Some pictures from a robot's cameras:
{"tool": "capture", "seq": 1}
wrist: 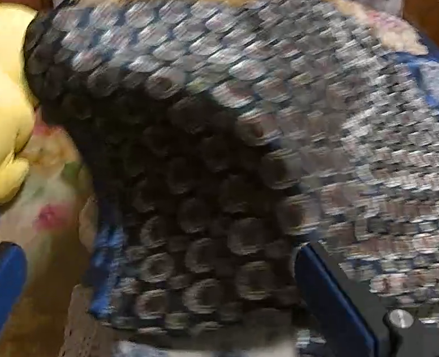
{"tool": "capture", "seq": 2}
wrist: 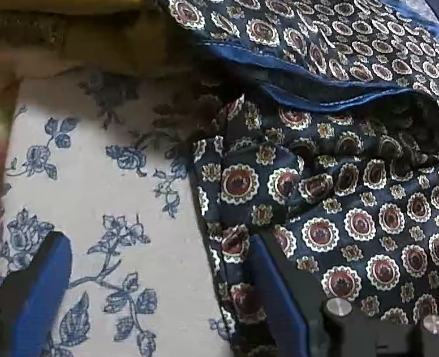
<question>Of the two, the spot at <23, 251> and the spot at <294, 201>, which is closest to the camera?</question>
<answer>The spot at <23, 251></answer>
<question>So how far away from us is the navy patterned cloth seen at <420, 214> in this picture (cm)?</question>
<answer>14.3 centimeters</answer>
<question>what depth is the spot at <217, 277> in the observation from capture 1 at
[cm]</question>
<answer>13.9 centimeters</answer>
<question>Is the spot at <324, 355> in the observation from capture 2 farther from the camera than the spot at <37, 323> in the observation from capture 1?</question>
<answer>No</answer>
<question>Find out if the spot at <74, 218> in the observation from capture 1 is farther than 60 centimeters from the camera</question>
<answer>No</answer>
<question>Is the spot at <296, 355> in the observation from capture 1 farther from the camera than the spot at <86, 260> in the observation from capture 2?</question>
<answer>Yes</answer>
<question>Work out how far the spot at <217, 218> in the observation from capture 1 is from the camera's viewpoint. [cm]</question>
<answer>14.2 centimeters</answer>
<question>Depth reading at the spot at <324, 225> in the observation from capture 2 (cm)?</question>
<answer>13.3 centimeters</answer>
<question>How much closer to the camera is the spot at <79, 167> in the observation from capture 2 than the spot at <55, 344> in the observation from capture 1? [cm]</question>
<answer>18.0 centimeters</answer>
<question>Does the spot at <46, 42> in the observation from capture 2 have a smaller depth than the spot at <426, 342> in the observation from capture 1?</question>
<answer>No</answer>
